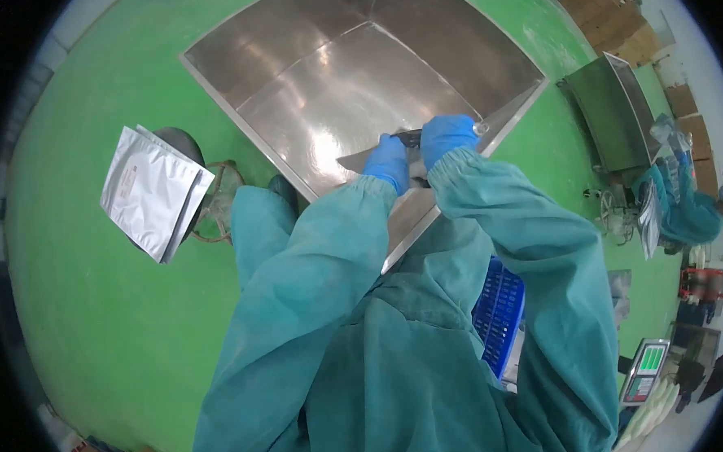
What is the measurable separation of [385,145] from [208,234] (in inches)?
31.20

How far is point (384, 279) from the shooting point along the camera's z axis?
534mm

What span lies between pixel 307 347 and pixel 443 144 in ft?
0.969

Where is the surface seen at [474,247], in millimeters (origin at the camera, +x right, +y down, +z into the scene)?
(230, 43, 475)

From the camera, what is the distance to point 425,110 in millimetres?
989

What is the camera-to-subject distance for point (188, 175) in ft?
1.412

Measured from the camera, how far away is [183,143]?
44.2 cm

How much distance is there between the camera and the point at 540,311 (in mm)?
187

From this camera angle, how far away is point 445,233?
1.655 ft

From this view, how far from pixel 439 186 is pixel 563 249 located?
0.163 m

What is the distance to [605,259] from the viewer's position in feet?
3.125

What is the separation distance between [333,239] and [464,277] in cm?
30.9

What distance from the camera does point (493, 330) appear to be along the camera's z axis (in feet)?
1.841

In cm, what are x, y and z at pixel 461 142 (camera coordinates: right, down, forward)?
(11.9, -10.3, 27.5)

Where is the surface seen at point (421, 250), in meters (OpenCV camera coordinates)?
(0.128, 0.053, 0.526)

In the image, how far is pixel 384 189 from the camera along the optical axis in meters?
0.317

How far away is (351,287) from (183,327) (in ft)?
2.748

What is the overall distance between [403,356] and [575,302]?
245mm
